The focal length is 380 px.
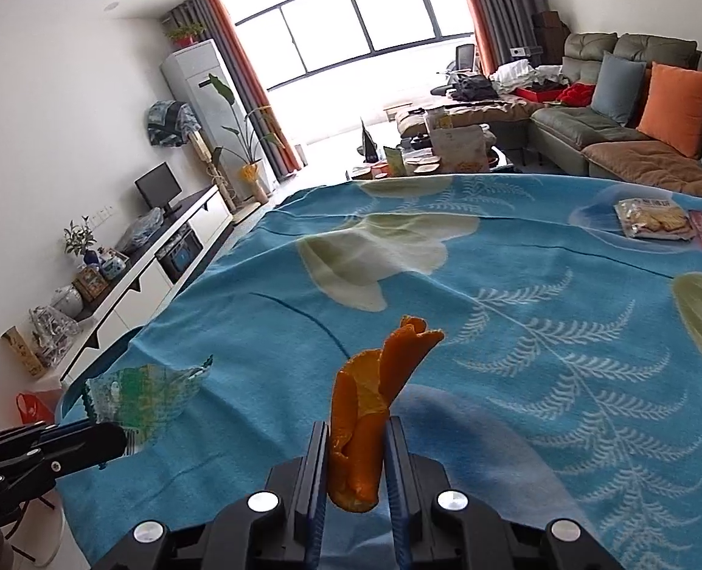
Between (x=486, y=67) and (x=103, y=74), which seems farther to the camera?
(x=486, y=67)

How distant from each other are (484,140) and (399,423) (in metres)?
0.989

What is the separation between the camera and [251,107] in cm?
299.5

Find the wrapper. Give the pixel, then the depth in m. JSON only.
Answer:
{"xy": [145, 400], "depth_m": 0.164}

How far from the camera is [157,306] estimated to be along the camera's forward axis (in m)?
1.774

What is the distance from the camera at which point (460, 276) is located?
0.726ft

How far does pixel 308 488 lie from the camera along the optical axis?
78 millimetres

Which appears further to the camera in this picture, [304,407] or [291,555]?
[304,407]

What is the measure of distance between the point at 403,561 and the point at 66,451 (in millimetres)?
159

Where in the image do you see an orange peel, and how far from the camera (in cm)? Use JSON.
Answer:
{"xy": [370, 406], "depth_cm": 12.2}

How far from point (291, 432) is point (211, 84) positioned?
10.574ft

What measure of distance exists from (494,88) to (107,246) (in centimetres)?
268.3

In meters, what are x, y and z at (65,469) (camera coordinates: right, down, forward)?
(-0.134, 0.079, 0.119)

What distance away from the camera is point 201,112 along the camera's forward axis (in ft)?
8.715

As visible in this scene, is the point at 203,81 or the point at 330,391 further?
the point at 203,81

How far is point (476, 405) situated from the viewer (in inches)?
5.71

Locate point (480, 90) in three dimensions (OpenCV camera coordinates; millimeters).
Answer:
(868, -1362, 2215)

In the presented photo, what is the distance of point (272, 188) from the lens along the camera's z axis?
317.7cm

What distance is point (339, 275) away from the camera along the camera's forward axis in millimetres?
258
